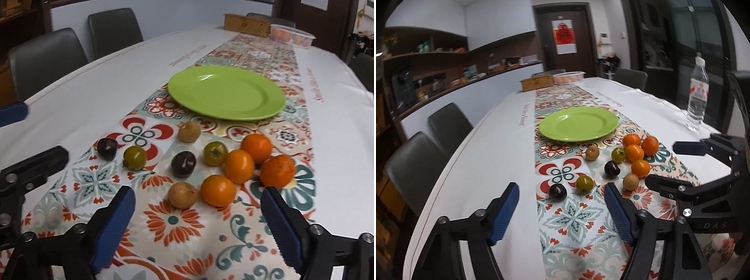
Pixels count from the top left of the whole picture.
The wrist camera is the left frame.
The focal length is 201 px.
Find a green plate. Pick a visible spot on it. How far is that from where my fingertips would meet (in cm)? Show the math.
Where the fingertips would meet: pixel (199, 187), depth ≈ 12.9 cm
Green plate: pixel (227, 92), depth ≈ 37.4 cm
Forward = object depth - fingertip depth = 37.4 - 12.9 = 24.5 cm
Right of the fingertips ≈ 5.5 cm
Down from the fingertips ≈ -11.2 cm
Distance = √(forward² + right² + down²) = √(24.5² + 5.5² + (-11.2)²) = 27.5 cm
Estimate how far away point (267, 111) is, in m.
0.306
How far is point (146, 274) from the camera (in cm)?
13.1
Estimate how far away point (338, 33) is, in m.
1.744
